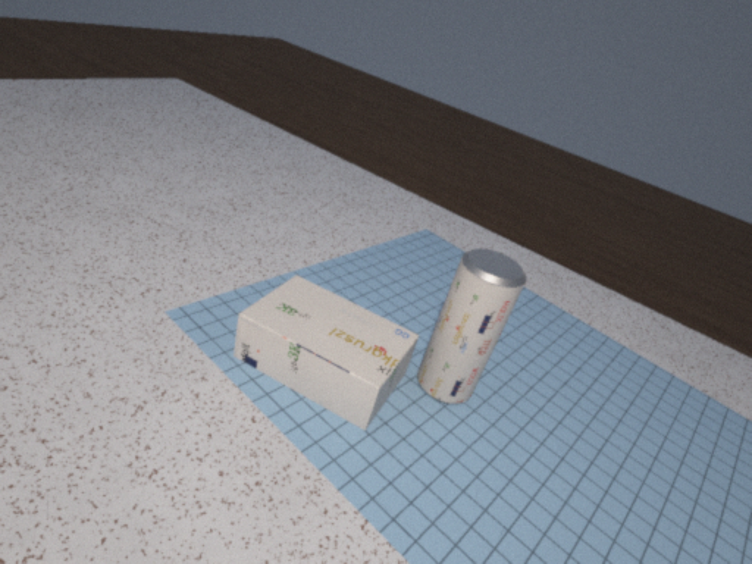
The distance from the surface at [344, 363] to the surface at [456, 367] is 9.7 centimeters.
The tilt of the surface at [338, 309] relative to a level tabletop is 0°.
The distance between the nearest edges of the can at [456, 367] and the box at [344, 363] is 1.0 centimeters.
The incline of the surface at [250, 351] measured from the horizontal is 90°.
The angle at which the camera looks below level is 31°.
